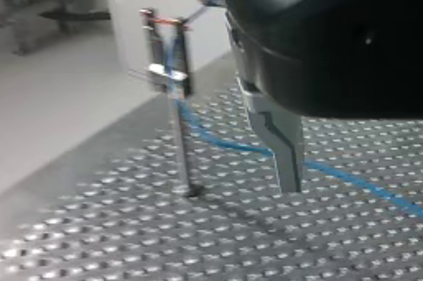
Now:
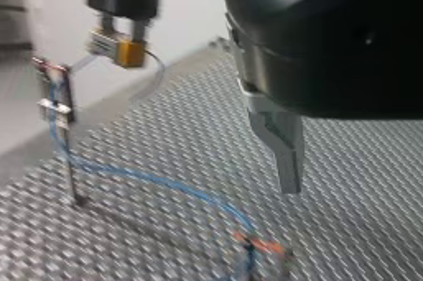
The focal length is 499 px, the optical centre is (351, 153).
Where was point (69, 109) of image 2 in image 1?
[185, 75]
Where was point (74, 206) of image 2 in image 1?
[189, 198]
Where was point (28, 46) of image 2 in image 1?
[105, 16]
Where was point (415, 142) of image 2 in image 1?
out of view
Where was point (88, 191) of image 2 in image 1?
[203, 179]
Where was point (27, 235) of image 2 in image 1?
[136, 234]
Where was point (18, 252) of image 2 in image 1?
[129, 257]
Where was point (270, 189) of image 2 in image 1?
[413, 179]
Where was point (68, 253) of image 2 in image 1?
[188, 260]
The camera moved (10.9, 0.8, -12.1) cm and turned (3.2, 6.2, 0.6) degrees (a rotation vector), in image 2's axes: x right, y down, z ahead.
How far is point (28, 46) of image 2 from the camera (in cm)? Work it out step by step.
Same point in image 1: (105, 16)
Lens distortion: small
Without the rotation = (105, 16) rotated by (-3.2, -6.2, -0.6) degrees = (37, 41)
Shift in x = 37 − 28 = 9 px, too small to triangulate
Depth by eye ≈ 207.6 cm
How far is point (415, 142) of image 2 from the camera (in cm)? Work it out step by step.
Same point in image 1: out of view, so can't triangulate
Depth by eye ≈ 77.7 cm
